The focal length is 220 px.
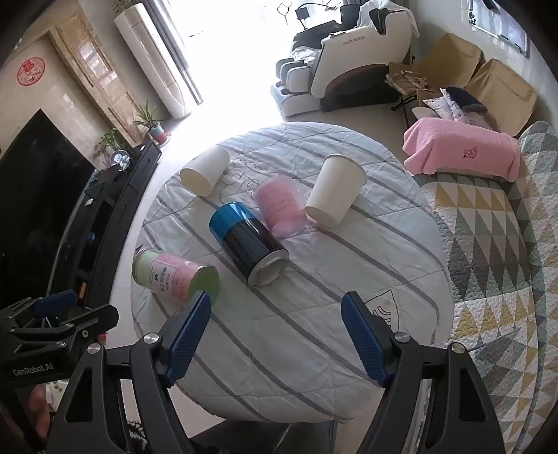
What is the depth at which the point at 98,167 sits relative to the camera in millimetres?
1388

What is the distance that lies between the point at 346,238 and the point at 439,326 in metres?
0.19

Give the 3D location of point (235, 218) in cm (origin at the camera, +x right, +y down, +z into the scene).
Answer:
(-5.7, -1.1, 28.0)

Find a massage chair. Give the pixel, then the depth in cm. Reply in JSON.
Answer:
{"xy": [349, 69], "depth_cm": 123.2}

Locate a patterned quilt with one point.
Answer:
(497, 244)

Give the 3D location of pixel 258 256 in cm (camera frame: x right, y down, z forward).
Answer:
(-2.4, 3.4, 24.5)

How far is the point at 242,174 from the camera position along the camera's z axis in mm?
404

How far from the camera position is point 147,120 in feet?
5.88

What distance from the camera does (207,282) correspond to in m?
0.27

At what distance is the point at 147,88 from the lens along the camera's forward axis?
177.1cm

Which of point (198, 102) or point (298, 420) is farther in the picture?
point (198, 102)

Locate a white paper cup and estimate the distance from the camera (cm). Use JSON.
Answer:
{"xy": [204, 171], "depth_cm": 34.9}

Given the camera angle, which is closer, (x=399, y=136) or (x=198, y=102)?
(x=399, y=136)

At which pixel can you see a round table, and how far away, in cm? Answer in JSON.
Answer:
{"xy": [297, 366], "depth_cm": 22.1}

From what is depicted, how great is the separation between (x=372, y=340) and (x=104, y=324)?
0.547ft

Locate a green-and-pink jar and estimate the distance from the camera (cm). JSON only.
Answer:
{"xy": [173, 274], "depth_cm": 25.2}

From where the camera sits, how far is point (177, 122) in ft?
7.19

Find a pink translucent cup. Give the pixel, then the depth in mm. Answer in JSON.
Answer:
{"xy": [279, 205], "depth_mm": 284}

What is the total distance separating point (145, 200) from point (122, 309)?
0.90 m

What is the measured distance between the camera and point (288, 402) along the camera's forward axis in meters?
0.20

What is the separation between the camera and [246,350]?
0.802ft

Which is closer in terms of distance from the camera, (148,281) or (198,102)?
(148,281)

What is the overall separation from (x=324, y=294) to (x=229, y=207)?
6.77 inches
